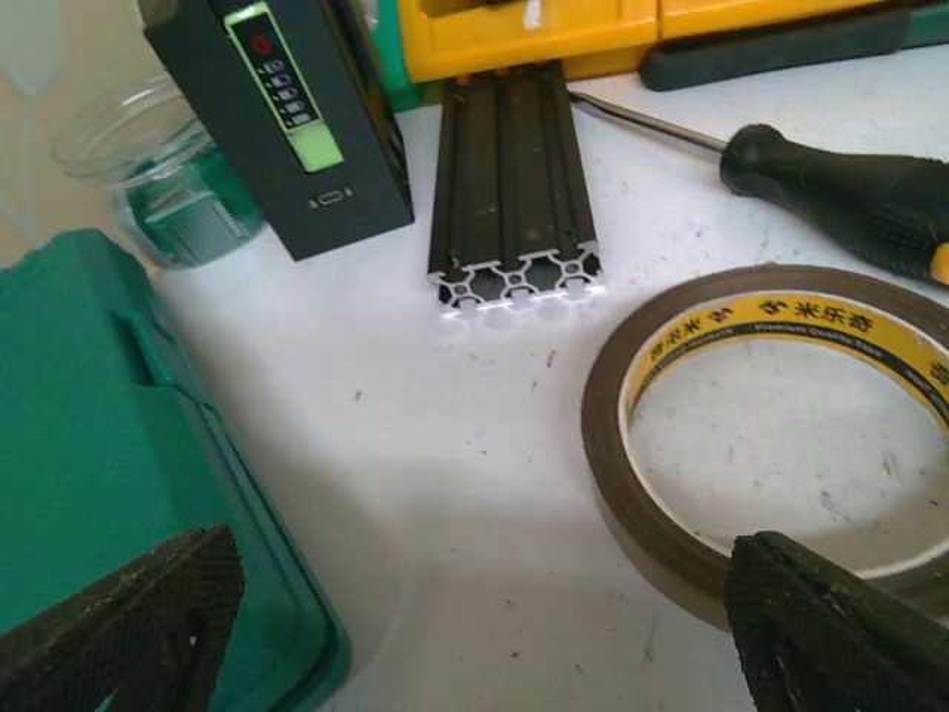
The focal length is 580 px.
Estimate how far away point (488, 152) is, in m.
0.241
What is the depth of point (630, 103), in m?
0.272
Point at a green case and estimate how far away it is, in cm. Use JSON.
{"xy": [89, 445], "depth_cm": 15.4}
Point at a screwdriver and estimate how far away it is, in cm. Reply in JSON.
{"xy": [845, 186], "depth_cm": 17.4}
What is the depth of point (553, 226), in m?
0.202
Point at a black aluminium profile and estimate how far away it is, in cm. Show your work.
Location: (512, 178)
Opposite edges: (434, 197), (583, 169)
Size in the image = sqrt((583 - 434)**2 + (197 - 169)**2) = 152 px
Real size ~ 5.9 cm
Depth = focal length * real size / size in the image = 580 * 5.9 / 152 = 22.5 cm
